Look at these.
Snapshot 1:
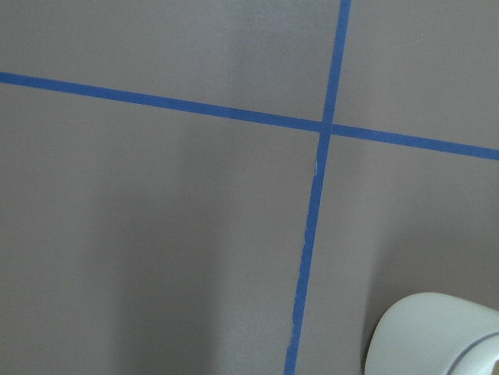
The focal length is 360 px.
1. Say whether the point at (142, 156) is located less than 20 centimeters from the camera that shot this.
No
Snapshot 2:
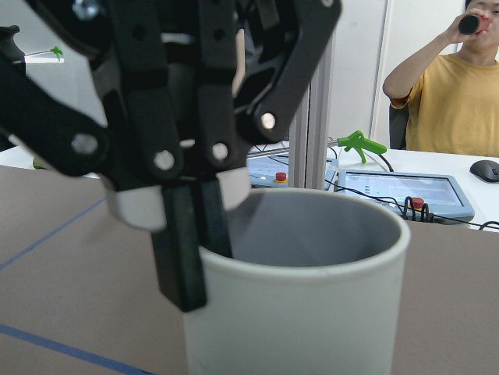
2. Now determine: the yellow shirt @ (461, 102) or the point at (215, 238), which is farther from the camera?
Farther: the yellow shirt @ (461, 102)
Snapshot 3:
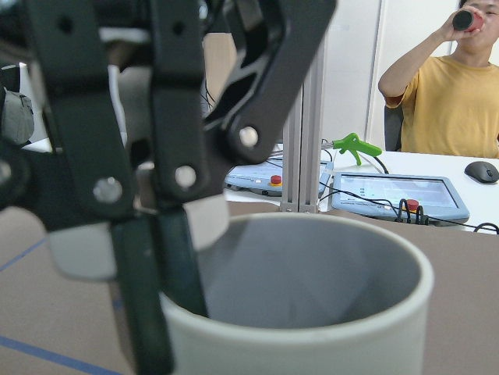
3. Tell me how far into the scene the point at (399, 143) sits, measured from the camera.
I'd say 159 centimeters.
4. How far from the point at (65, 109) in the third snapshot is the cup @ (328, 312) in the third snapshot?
It comes to 12 centimeters.
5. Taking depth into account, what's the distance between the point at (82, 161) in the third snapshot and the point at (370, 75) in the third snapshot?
Looks like 245 centimeters.
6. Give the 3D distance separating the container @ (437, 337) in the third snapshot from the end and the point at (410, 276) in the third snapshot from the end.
It comes to 10 centimeters.
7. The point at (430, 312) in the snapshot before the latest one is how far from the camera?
The depth is 44 centimeters.
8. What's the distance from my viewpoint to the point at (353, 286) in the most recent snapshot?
Close to 15 centimeters.
